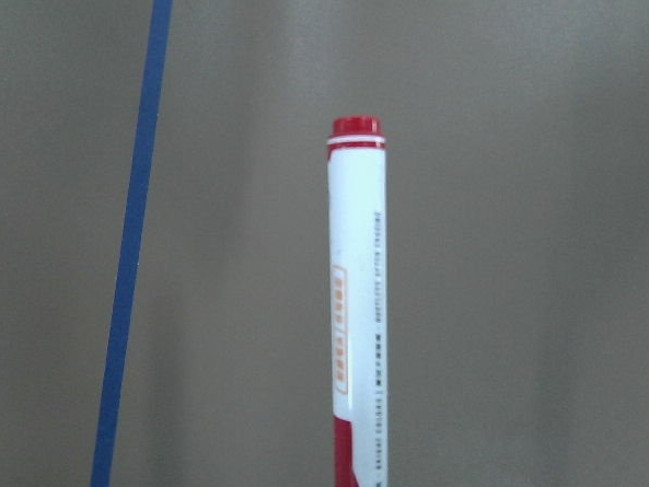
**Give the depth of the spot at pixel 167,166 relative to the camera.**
The depth is 272 mm.

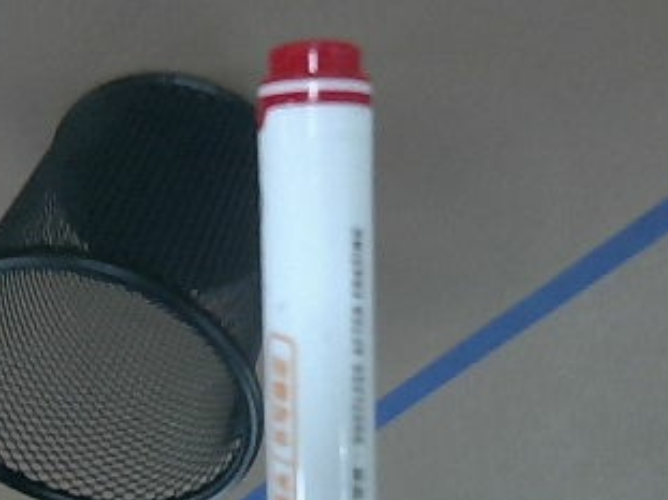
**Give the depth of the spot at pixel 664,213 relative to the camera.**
The depth is 313 mm.

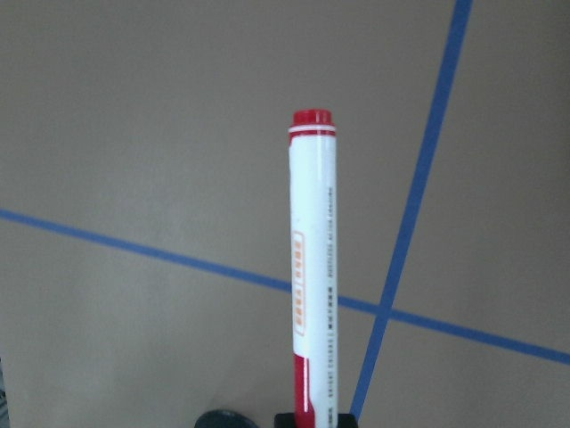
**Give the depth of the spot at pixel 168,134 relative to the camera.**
The depth is 340 mm.

